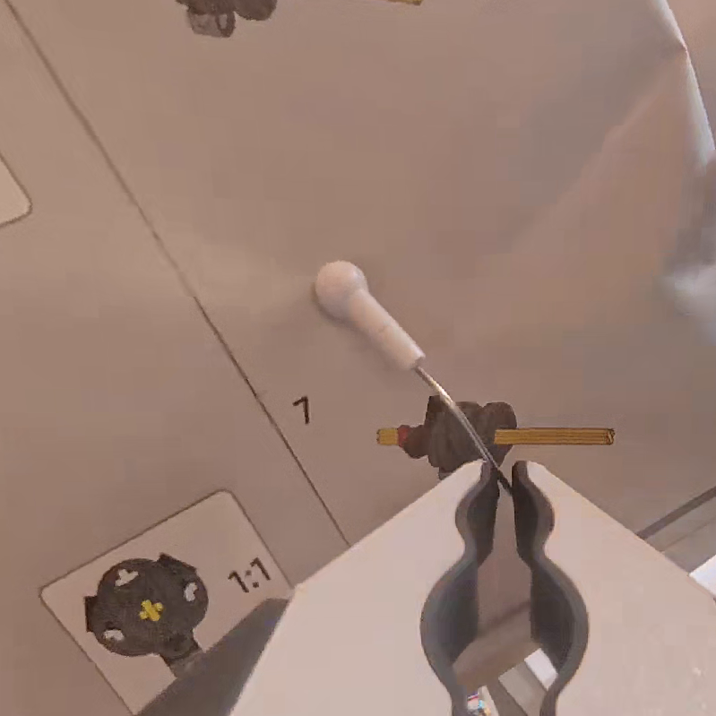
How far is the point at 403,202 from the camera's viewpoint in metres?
0.149

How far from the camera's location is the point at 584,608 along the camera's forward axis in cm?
8.5

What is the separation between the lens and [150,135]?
14.4cm

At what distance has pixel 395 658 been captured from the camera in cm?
8.1

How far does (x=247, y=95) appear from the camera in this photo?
0.478 feet

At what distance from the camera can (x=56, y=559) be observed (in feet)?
0.473

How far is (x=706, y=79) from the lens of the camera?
0.564 ft
